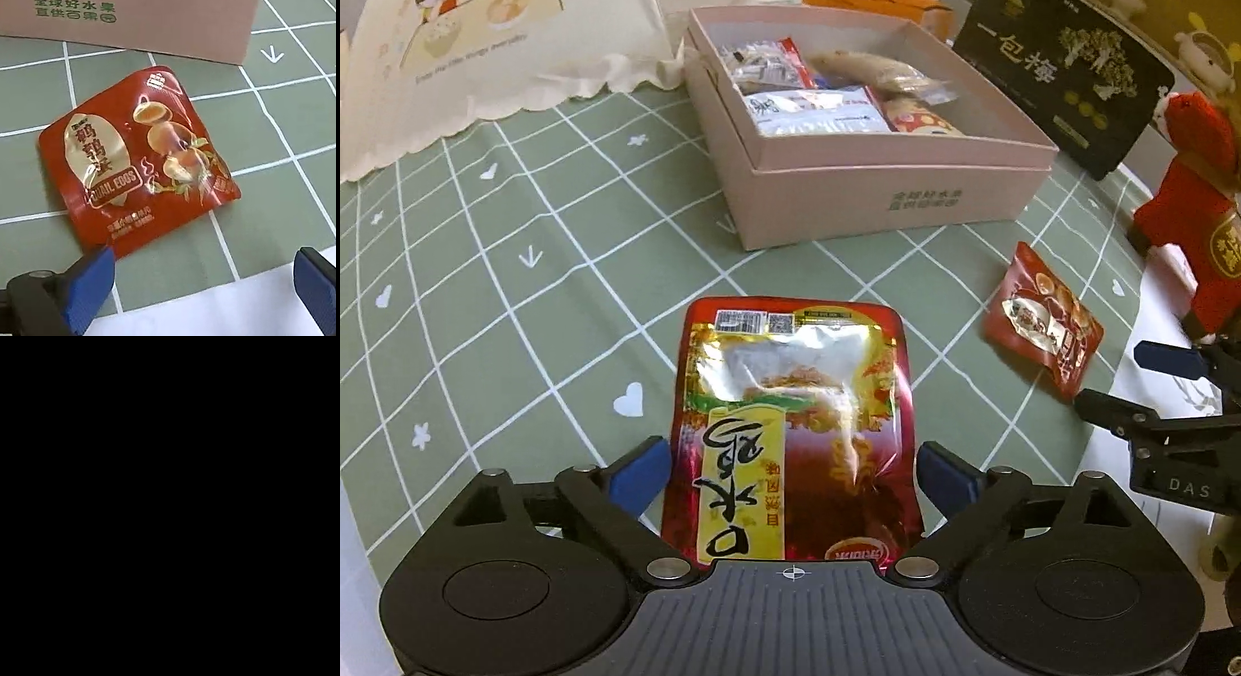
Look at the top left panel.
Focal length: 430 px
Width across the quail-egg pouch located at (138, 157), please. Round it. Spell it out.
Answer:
Seven centimetres.
